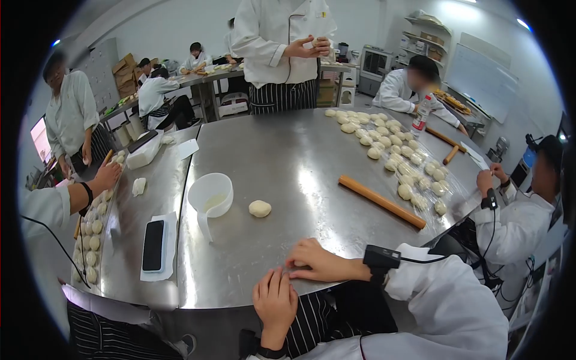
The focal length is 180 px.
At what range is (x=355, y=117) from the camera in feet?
2.631

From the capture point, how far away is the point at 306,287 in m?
0.335

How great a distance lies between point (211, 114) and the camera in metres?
2.244

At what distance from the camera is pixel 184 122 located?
5.851 feet

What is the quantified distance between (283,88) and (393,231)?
0.733 m

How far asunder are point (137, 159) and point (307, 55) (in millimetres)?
788

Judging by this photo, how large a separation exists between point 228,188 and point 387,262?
37.5 cm

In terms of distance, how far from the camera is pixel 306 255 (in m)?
0.337

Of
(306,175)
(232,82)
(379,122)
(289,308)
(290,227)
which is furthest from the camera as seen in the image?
(232,82)

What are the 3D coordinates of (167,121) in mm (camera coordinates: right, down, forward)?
(-1267, -612, 1425)

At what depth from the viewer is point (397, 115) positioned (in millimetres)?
971

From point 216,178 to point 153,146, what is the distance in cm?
43.6

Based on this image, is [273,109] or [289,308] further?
[273,109]

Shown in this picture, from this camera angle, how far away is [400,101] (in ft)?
3.078

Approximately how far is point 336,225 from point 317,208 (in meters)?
0.067

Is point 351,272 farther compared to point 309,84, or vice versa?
point 309,84

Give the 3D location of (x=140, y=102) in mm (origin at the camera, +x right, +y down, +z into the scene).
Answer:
(-1407, -729, 1101)

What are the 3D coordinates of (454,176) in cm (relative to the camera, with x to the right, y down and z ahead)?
(67.1, -2.6, 55.5)

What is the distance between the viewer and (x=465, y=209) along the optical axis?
0.474m

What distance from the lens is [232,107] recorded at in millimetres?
1961

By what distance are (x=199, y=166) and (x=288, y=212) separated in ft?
1.178

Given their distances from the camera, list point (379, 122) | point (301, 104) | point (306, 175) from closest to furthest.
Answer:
point (306, 175)
point (379, 122)
point (301, 104)

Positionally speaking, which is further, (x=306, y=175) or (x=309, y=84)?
(x=309, y=84)
